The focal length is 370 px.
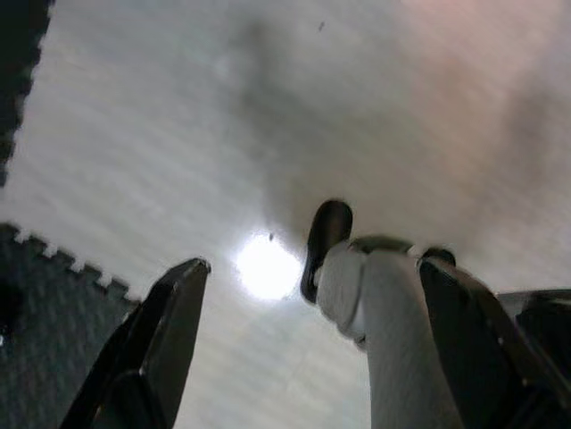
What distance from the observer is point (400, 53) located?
0.609m

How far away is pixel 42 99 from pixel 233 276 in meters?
0.450

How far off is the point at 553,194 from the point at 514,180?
0.255 ft

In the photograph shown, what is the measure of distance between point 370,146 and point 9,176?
63.0cm

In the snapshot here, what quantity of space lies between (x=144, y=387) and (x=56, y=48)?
73.3 centimetres

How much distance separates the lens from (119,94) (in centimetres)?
62.6

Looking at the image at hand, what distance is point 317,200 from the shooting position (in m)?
0.626

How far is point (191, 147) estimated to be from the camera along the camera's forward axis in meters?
0.613

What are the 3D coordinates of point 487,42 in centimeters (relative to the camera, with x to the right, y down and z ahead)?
(34.0, -29.5, 61.9)

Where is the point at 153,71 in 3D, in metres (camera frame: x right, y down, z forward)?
(-0.231, -0.244, 0.614)

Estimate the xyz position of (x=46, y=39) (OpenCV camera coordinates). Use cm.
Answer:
(-41.1, -29.7, 61.3)

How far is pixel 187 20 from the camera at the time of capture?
0.604 m

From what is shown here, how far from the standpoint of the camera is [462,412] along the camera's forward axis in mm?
83

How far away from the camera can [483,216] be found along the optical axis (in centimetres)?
63.4

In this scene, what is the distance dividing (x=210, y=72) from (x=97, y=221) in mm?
320

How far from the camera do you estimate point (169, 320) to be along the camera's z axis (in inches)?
3.09

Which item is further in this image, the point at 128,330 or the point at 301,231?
the point at 301,231

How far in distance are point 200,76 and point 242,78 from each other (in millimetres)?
72

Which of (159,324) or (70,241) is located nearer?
(159,324)

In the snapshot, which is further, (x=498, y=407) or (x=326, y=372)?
(x=326, y=372)

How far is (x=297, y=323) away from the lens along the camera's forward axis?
0.642 metres
